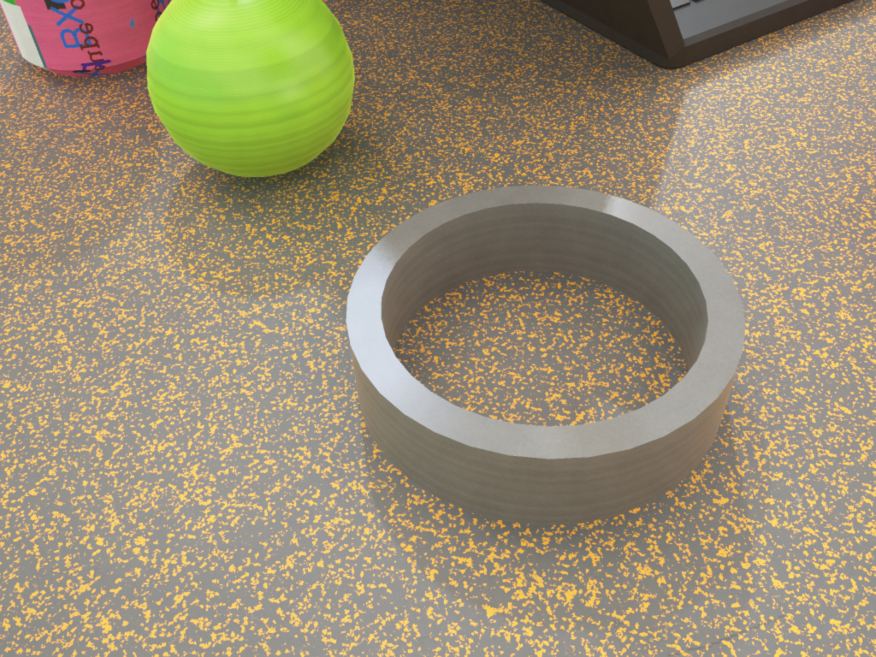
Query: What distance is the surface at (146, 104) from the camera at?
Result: 31.9 cm
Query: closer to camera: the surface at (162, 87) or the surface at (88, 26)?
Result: the surface at (162, 87)
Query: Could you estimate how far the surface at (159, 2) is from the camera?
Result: 33.2 cm
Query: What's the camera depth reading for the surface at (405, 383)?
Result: 18.2 cm
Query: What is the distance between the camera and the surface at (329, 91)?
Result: 25.3 cm
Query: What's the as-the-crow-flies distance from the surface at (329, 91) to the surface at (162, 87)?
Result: 4.9 cm
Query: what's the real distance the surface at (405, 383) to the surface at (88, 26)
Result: 22.2 cm
